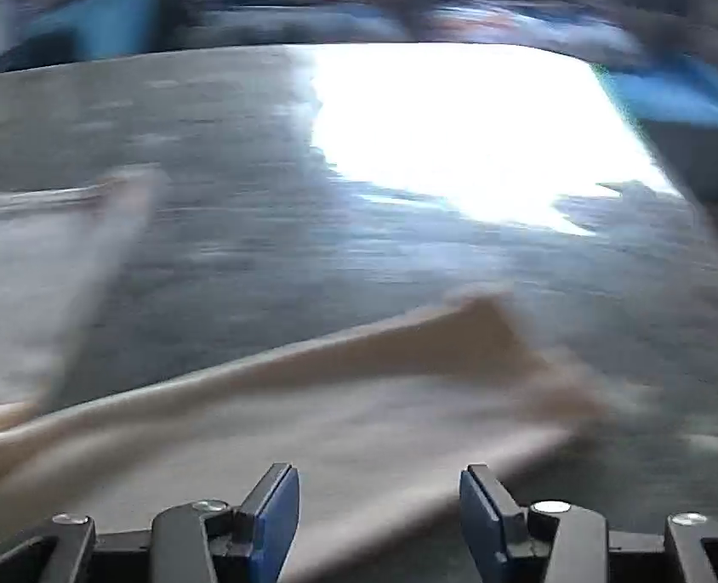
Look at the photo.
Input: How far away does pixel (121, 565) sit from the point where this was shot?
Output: 8.3 cm
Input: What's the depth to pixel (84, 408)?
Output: 21.6 cm
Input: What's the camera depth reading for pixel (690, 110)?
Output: 129.6 cm
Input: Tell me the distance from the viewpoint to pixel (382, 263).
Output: 30.9 cm
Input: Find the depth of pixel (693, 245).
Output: 31.6 cm
